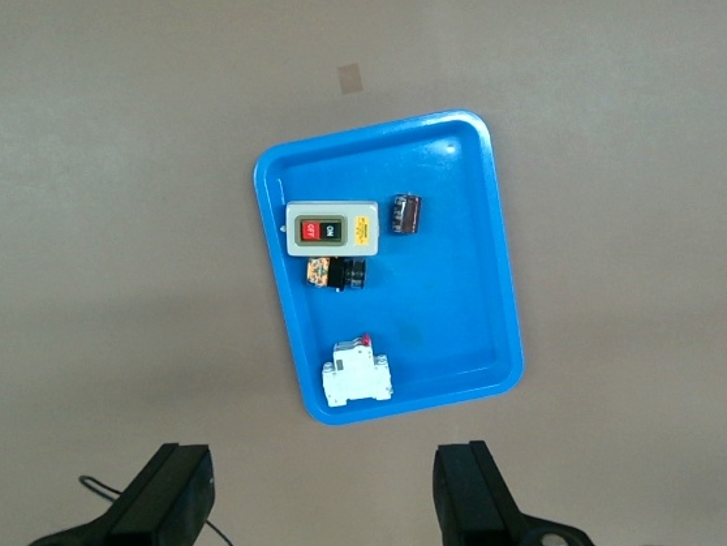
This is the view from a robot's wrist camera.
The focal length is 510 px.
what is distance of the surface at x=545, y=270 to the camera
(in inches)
24.0 in

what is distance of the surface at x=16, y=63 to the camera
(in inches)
21.9 in

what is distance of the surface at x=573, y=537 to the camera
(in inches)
5.2 in

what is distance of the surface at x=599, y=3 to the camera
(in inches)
22.1 in

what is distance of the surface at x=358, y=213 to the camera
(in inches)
21.3 in

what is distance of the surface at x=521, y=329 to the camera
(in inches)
24.4 in

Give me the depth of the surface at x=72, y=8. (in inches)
21.6 in

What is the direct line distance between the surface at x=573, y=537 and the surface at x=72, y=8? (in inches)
26.3 in

